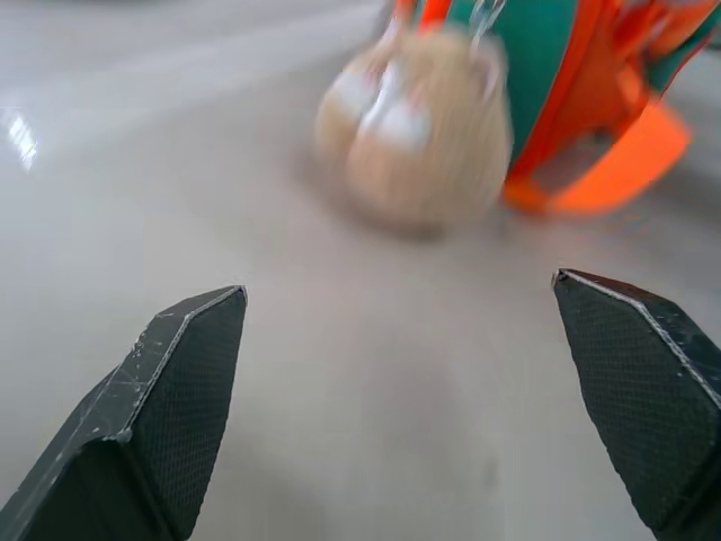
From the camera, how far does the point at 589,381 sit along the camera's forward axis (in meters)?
0.086

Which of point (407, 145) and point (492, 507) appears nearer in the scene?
point (492, 507)

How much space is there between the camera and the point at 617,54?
19.5cm

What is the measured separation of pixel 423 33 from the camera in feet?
0.586

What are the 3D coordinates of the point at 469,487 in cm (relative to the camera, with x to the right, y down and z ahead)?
(2.9, 5.8, 12.0)

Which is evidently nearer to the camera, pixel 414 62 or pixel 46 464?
pixel 46 464

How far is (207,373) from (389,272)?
104 millimetres

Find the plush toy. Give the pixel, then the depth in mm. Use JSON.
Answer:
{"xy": [412, 123], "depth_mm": 168}

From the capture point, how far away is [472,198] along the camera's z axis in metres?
0.182

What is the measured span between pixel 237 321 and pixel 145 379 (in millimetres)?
32

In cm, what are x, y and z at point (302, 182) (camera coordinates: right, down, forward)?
(-2.7, -4.2, 20.5)

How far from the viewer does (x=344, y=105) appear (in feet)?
0.599

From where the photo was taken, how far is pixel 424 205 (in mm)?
182

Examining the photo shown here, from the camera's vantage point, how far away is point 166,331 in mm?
71

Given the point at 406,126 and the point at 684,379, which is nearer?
the point at 684,379

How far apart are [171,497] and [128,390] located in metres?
0.017

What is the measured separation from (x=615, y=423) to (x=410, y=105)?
0.428 feet

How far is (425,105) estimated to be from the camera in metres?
0.167
